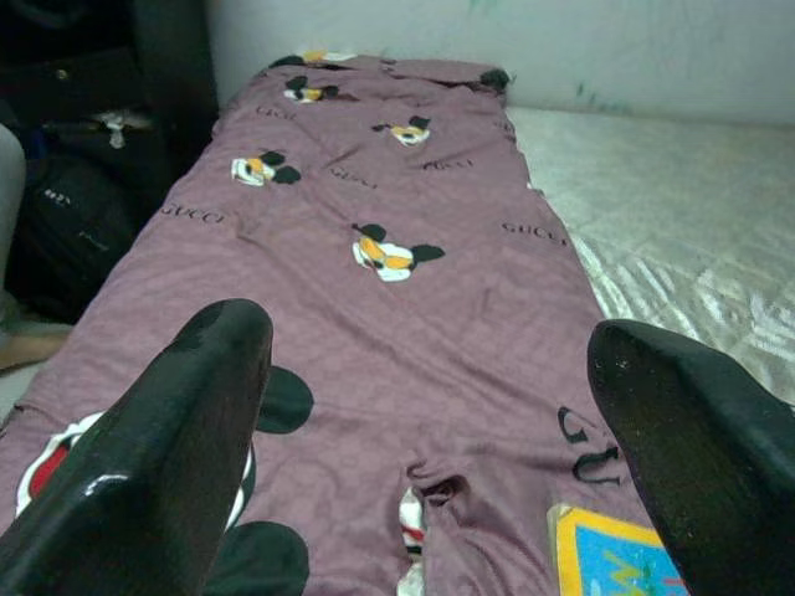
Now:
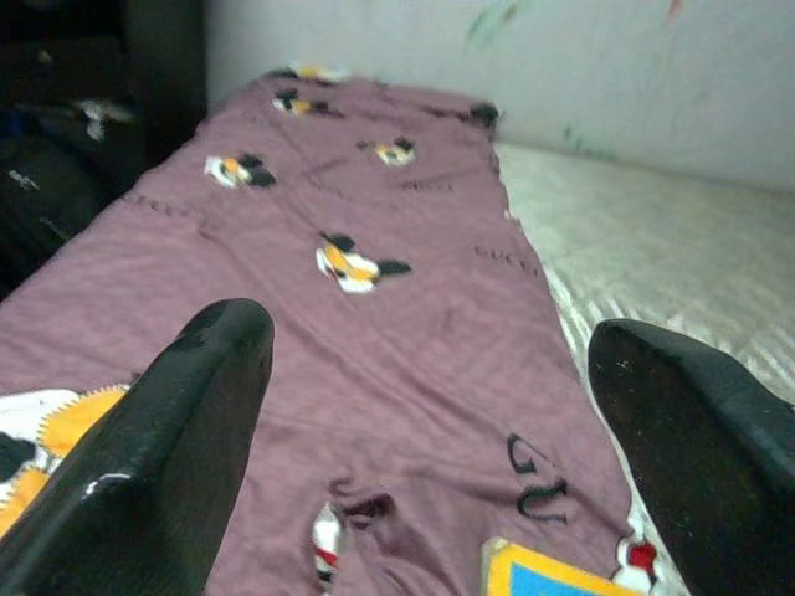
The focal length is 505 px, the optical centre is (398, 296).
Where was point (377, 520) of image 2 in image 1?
[452, 498]
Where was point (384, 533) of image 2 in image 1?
[460, 508]
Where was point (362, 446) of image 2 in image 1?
[424, 430]
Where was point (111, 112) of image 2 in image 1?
[130, 121]
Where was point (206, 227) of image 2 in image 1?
[244, 231]
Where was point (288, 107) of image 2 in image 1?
[300, 96]
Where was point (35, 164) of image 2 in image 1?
[66, 180]
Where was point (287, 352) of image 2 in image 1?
[341, 347]
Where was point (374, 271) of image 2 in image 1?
[409, 258]
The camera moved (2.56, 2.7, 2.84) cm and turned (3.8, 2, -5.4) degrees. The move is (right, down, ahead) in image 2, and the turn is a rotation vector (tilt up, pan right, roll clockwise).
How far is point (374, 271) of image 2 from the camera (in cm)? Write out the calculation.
Same point in image 1: (409, 258)
Lens distortion: small
Corrected for the turn = (409, 258) rotated by (-3.8, -2, 5.4) degrees = (393, 292)
Shift in y = 292 - 271 = 21 px
Pixels from centre = 292 - 296 = -4 px
Depth = (focal length * move down - pixels from centre * move ahead) / shift = (505 * 2.7 - (-4) * 2.84) / 21 = (1363.5 - (-11.36)) / 21 = 1374.86 / 21 = 65.5 cm
